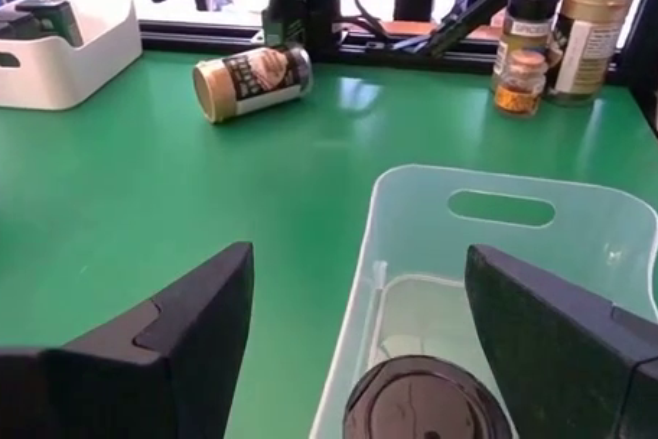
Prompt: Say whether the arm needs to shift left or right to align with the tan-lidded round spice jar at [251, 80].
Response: Left, that's it.

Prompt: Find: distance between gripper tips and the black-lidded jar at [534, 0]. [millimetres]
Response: My estimate: 429 mm.

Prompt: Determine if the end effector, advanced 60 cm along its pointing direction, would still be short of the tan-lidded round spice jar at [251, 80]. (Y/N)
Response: N

